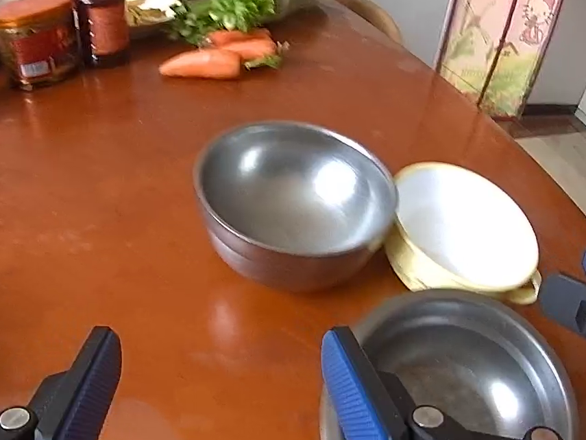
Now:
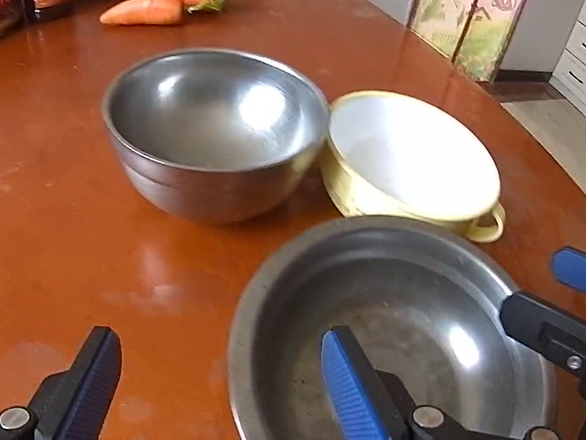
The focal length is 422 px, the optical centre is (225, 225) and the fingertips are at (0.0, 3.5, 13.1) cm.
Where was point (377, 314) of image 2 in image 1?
[431, 371]
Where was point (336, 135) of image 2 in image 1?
[401, 214]
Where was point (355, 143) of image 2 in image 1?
[412, 212]
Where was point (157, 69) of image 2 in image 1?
[238, 142]
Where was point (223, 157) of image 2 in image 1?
[302, 234]
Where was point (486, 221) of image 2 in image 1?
[525, 286]
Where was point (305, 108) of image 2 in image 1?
[374, 186]
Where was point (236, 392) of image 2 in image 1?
out of view
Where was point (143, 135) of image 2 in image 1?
[229, 209]
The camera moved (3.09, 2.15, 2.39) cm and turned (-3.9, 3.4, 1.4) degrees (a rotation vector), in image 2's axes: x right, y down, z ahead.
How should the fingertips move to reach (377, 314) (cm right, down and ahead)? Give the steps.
In image 1: (431, 371)
Lens distortion: too large to triangulate
Estimated depth ≈ 19.4 cm
Right of the camera ≈ 7.5 cm
Down from the camera ≈ 4.4 cm
Offset = (right, down, depth) - fingertips = (7.5, 4.4, 19.4) - (0.0, 3.5, 13.1) = (7.5, 0.9, 6.3) cm
If I closed now, would that point be between the fingertips? no
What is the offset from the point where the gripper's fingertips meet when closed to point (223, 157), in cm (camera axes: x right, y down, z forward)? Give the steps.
In image 1: (302, 234)
Lens distortion: small
With the camera's turn undone = (302, 234) rotated by (3.9, -3.4, -1.4) degrees = (276, 204)
Shift in x = 276 - 223 = 53 px
Pixels from centre = 276 - 225 = 51 px
Depth = (focal length * move right - pixels from centre * move ahead) / shift = (422 * 3.09 - 51 * 2.39) / 53 = (1303.98 - 121.89) / 53 = 1182.09 / 53 = 22.3 cm
Right of the camera = (x - centre x) * depth / focal length = (223 - 225) * 22.3 / 422 = -0.1 cm
Down from the camera = (y - centre y) * depth / focal length = (157 - 225) * 22.3 / 422 = -3.6 cm
Offset = (right, down, depth) - fingertips = (-0.1, -3.6, 22.3) - (0.0, 3.5, 13.1) = (-0.1, -7.1, 9.2) cm
If I closed now, would that point be between the fingertips? no
